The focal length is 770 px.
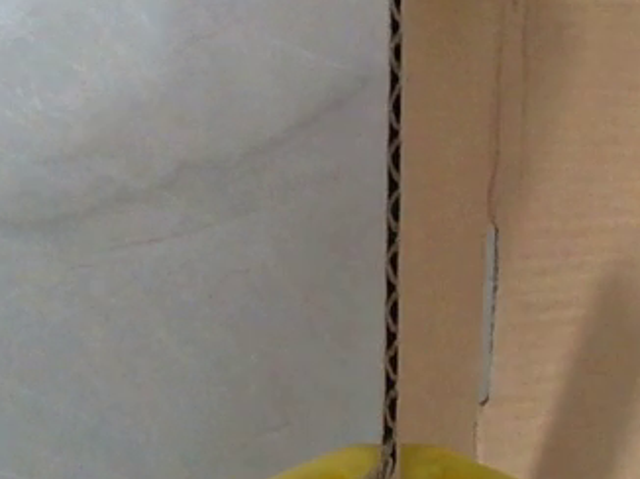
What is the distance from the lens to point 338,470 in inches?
3.34

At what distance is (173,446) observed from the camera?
193 mm

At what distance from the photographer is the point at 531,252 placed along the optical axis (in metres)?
0.168

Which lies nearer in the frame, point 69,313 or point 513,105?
point 513,105

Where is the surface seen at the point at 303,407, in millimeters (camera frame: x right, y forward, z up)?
(-4, 200, -43)

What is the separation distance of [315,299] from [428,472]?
12.6 cm

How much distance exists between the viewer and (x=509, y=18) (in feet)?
0.534

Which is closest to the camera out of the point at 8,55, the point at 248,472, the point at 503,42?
the point at 503,42

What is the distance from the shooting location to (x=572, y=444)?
0.574 ft

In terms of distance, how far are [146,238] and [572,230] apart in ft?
0.355

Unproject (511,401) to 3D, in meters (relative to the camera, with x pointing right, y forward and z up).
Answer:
(0.043, 0.171, -0.036)

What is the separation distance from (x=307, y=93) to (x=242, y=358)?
0.079m

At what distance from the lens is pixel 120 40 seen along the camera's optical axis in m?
0.221

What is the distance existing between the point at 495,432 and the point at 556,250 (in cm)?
4.3

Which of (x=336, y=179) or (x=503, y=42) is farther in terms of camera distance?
(x=336, y=179)

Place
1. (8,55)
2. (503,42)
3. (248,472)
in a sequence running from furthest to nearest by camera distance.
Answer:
(8,55), (248,472), (503,42)

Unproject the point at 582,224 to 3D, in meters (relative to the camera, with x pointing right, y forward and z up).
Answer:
(0.059, 0.170, 0.003)

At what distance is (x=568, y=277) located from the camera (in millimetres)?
171

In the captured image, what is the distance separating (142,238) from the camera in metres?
0.206

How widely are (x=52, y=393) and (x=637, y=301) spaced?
0.141 metres

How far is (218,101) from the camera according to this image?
0.220 meters

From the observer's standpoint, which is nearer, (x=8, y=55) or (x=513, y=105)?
(x=513, y=105)

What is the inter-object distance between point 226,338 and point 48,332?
1.71 inches
